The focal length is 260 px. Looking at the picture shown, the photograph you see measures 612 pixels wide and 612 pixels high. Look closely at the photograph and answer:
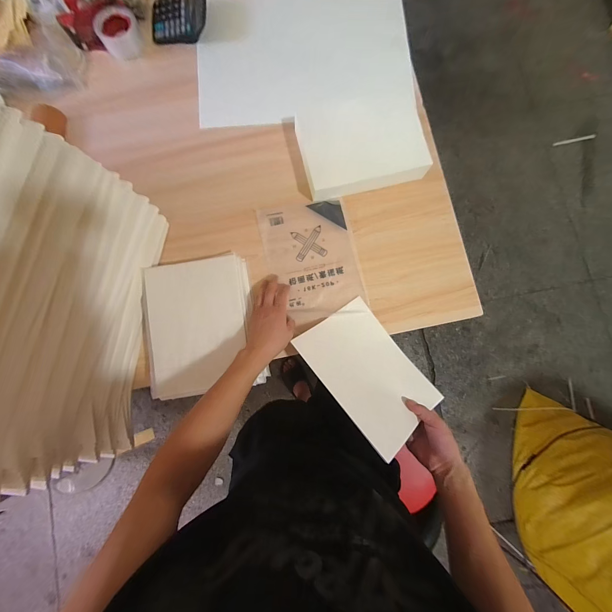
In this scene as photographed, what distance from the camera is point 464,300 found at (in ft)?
1.851

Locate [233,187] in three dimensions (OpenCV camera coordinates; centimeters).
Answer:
(-18.0, -29.3, 64.3)

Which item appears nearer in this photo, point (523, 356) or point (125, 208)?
point (125, 208)

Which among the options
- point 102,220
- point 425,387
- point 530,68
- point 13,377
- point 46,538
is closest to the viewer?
point 13,377

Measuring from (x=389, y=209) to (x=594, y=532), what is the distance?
1.443 meters

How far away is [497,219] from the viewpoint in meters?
1.465

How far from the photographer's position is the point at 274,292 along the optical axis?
52.9cm

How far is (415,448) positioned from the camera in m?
0.477

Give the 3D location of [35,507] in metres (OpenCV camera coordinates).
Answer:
(-1.260, 0.939, 1.209)

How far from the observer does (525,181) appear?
58.94 inches

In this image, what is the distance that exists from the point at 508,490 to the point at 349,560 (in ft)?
4.966

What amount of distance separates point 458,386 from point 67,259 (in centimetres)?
160.8

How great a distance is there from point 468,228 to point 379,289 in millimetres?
1202

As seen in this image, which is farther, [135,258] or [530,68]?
[530,68]

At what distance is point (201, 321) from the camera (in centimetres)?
52.8

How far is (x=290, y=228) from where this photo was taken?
0.590 metres

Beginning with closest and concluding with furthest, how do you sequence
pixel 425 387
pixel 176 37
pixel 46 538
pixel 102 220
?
pixel 102 220
pixel 425 387
pixel 176 37
pixel 46 538

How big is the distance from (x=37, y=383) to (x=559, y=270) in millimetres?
2054

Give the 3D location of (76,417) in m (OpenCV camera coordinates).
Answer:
(-0.401, 0.195, 0.453)

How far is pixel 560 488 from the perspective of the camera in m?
1.104

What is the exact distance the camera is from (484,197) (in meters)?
1.478

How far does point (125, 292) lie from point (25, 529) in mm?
1587

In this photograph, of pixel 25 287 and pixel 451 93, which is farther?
pixel 451 93
